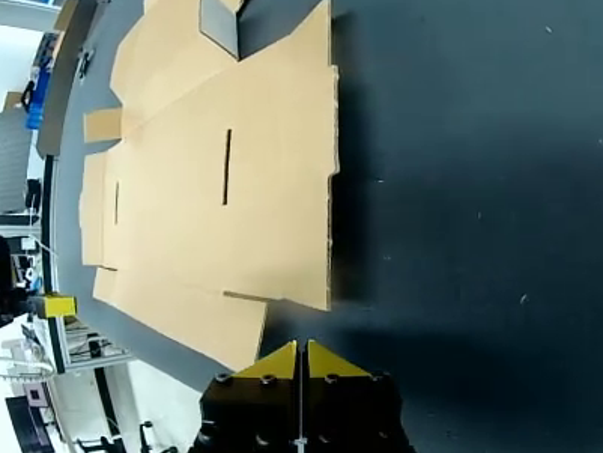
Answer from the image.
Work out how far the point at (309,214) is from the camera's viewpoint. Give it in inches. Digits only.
4.8
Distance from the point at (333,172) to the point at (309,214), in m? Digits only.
0.022
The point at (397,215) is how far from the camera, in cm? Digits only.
11.4
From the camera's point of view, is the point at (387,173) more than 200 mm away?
No
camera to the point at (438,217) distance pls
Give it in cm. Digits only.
10.5
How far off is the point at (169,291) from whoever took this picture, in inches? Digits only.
8.2
